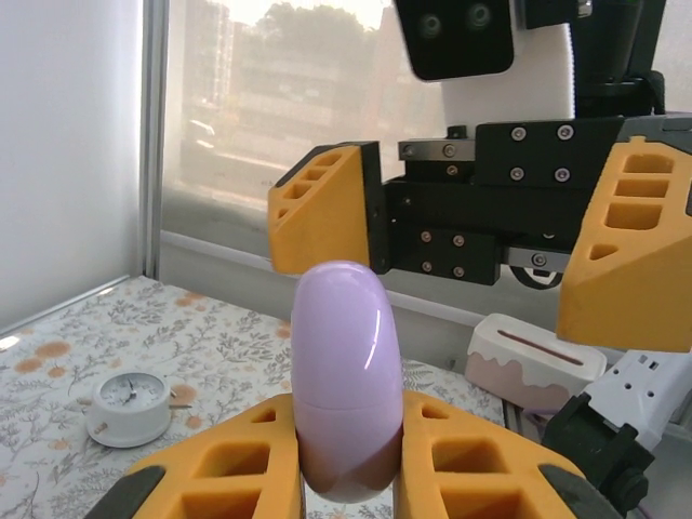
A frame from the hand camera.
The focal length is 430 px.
Between point (x=70, y=274) and the small white round clock at (x=128, y=408), which is further from where the shot was taken?
(A) point (x=70, y=274) (B) the small white round clock at (x=128, y=408)
A
Between the smooth lilac charging case at (x=346, y=378) and point (x=257, y=97), which is further from where the shot was taken?
(A) point (x=257, y=97) (B) the smooth lilac charging case at (x=346, y=378)
A
Between point (x=349, y=372) and point (x=35, y=230), which is further from where the shot was taken?
(A) point (x=349, y=372) (B) point (x=35, y=230)
B
Between point (x=38, y=226) and point (x=463, y=36), which is further from where the shot was taken?
(A) point (x=38, y=226) (B) point (x=463, y=36)
A
What's the 3D distance point (x=257, y=97) to the smooth lilac charging case at (x=346, y=378)?
(A) 66.7 in (B) 32.0 in
B
Camera-to-point (x=619, y=478) range?
(A) 15.0 in (B) 7.8 in
A
Based on this photo, what's the distance between the small white round clock at (x=128, y=408) and point (x=619, y=478)?
(A) 19.2 in (B) 36.8 in
A
